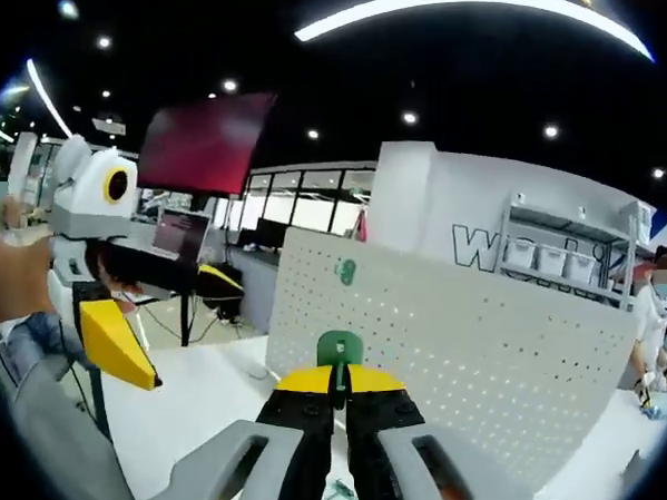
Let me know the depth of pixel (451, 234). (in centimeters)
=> It's roughly 247.4 cm from the lens.
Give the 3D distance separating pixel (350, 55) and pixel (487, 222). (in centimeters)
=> Around 238.0 cm.
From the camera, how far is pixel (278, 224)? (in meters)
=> Estimated at 2.976 m.
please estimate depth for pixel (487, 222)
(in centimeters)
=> Close to 222.1 cm.
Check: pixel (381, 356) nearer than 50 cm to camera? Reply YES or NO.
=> YES
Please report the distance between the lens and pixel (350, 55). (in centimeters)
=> It's 187.8 cm away.
